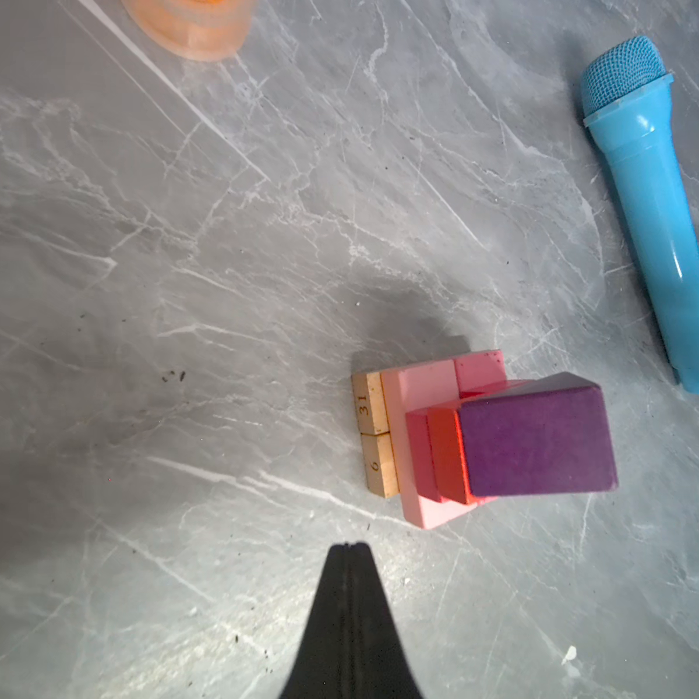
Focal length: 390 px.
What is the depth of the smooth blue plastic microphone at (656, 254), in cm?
25.5
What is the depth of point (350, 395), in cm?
17.8
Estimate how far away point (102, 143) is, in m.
0.143
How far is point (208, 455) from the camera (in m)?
0.149
